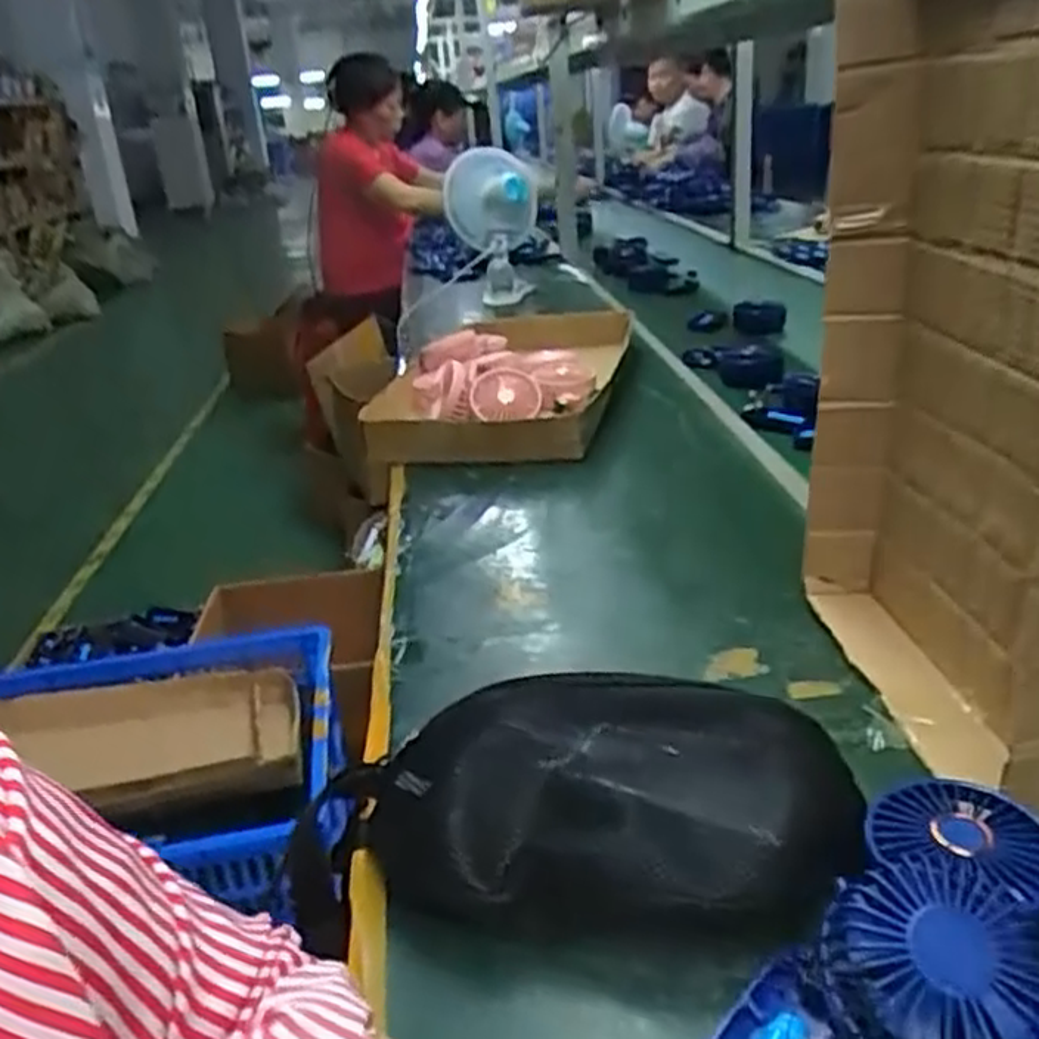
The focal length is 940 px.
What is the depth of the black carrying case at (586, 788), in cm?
51.4
